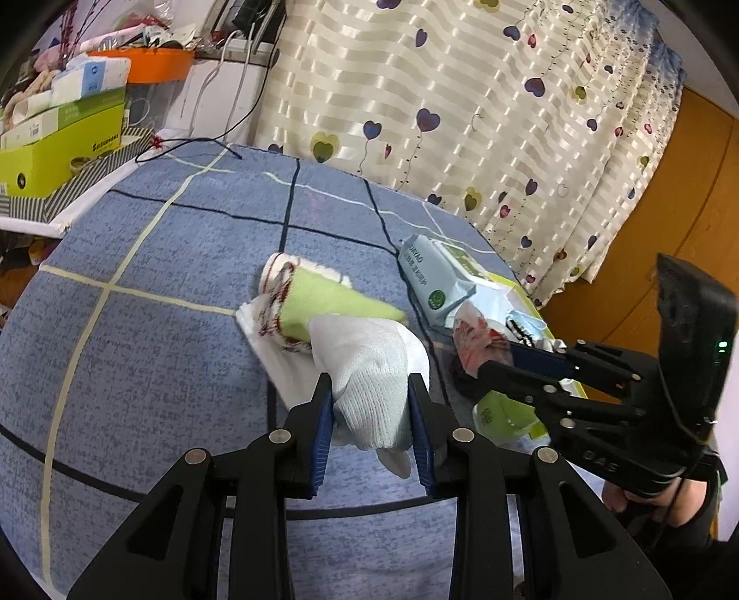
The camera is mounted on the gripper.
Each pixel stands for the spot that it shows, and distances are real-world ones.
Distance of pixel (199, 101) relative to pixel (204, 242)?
Roughly 55.2cm in a straight line.
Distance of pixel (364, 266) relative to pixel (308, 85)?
Roughly 46.9cm in a straight line.
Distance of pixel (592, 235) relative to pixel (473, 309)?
Roughly 105.2cm in a straight line.
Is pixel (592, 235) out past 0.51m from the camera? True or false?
True
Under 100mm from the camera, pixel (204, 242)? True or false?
False
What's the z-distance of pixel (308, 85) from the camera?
Its depth is about 46.9cm.
